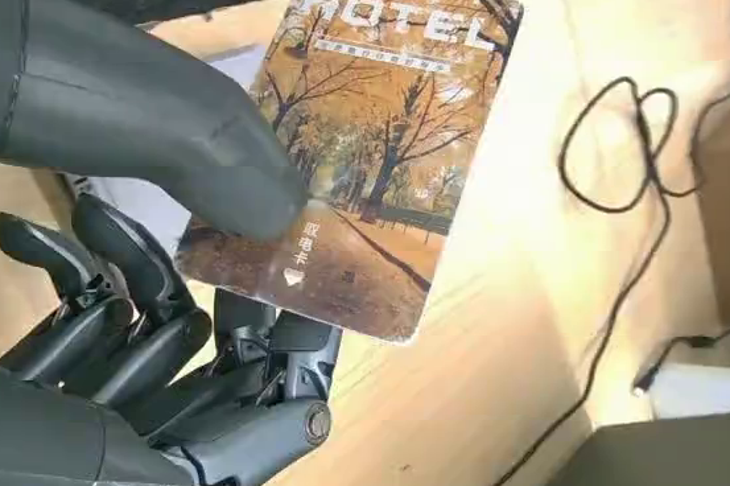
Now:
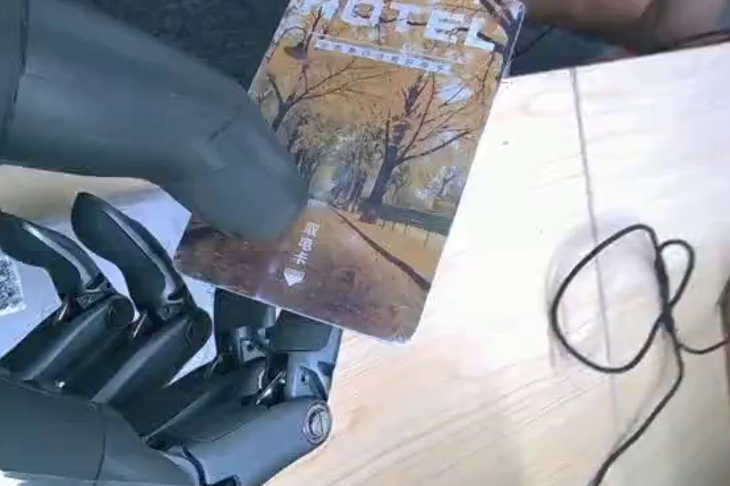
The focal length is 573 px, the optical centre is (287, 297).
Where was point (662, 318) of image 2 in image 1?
[647, 170]
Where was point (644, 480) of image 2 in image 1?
[649, 315]
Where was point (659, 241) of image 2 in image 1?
[640, 93]
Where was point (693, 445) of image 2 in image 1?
[683, 283]
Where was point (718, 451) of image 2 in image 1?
[702, 288]
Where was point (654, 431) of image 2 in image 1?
[651, 271]
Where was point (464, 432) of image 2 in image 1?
[506, 276]
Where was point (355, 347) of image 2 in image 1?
hidden
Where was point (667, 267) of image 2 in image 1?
[647, 122]
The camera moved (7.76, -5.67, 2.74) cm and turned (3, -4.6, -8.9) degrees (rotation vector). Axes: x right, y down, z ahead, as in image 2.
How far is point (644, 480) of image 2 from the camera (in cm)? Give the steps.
Same point in image 1: (649, 315)
Lens distortion: small
Without the rotation = (649, 315) rotated by (-3, 4.6, 8.9) degrees = (709, 410)
Parallax in y = 410 - 480 = -70 px
Pixels from centre = 410 - 297 = 113 px
Depth = (focal length × move down - pixels from centre × move ahead) / parallax = (573 × (-5.67) - 113 × 2.74) / (-70) = (-3248.91 - 309.62) / (-70) = -3558.53 / (-70) = 50.8 cm
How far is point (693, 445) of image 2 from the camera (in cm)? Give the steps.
Same point in image 1: (683, 283)
Lens distortion: small
Without the rotation = (683, 283) rotated by (-3, 4.6, 8.9) degrees = (751, 382)
Parallax in y = 382 - 445 = -63 px
Pixels from centre = 382 - 297 = 85 px
Depth = (focal length × move down - pixels from centre × move ahead) / parallax = (573 × (-5.67) - 85 × 2.74) / (-63) = (-3248.91 - 232.9) / (-63) = -3481.81 / (-63) = 55.3 cm
